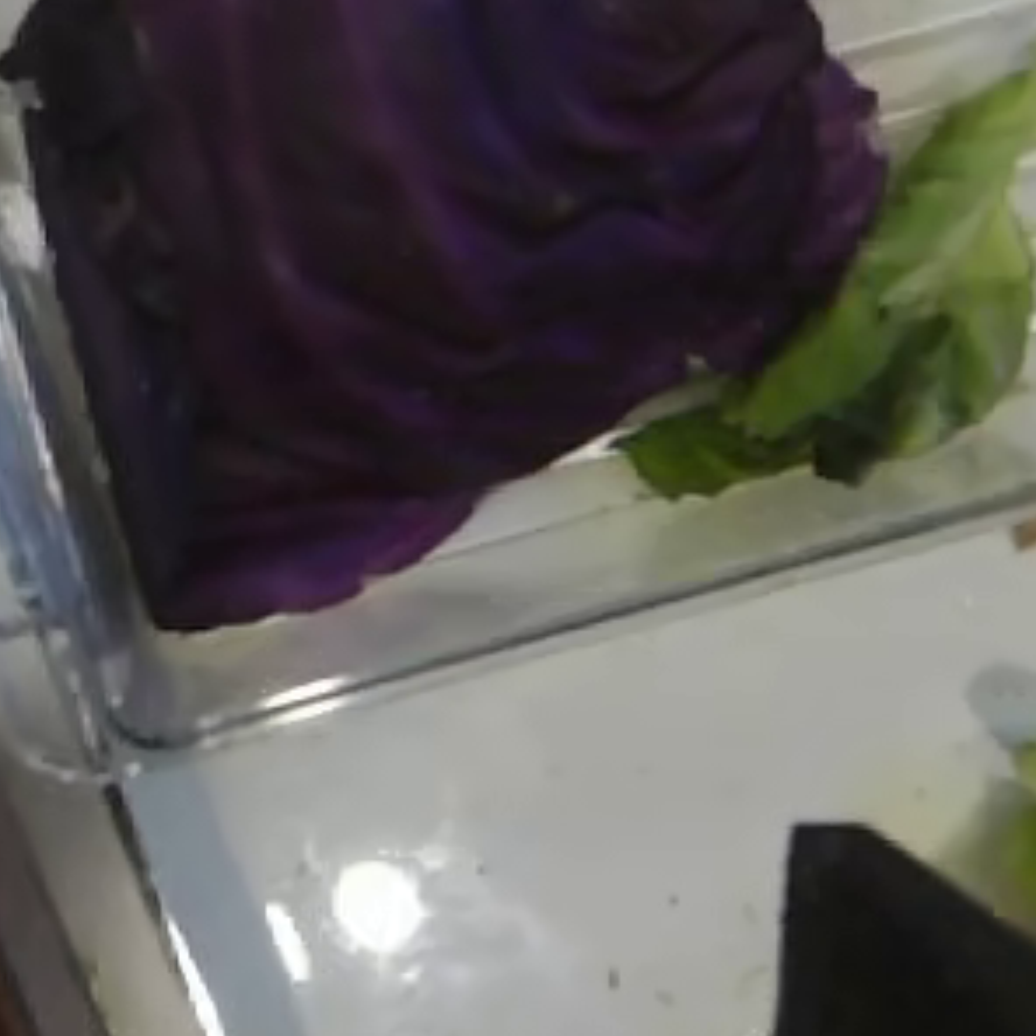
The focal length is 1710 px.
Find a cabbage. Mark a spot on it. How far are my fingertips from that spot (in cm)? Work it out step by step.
Where the fingertips would meet: pixel (340, 953), depth ≈ 12.1 cm
Cabbage: pixel (449, 127), depth ≈ 19.9 cm
Forward = object depth − fingertip depth = 19.9 − 12.1 = 7.8 cm
Right of the fingertips ≈ 1.3 cm
Down from the fingertips ≈ -7.8 cm
Distance = √(forward² + right² + down²) = √(7.8² + 1.3² + (-7.8)²) = 11.1 cm
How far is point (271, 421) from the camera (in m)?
0.223
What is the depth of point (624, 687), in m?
0.256
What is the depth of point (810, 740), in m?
0.258
